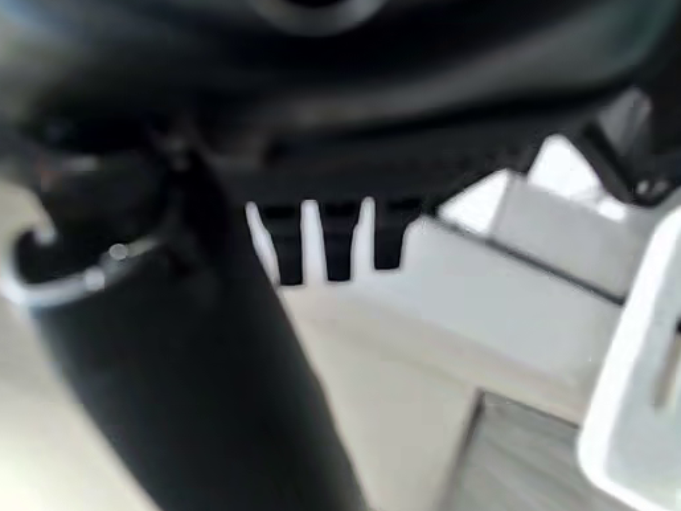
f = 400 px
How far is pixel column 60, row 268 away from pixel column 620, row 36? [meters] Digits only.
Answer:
0.078
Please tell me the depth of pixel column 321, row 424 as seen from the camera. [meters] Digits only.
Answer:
0.076
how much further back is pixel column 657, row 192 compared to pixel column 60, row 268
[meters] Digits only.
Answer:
0.509
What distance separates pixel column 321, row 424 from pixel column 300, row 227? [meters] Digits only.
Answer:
0.078
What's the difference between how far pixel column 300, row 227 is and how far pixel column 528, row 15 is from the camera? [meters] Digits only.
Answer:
0.095
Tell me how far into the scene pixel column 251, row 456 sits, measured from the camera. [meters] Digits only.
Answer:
0.063
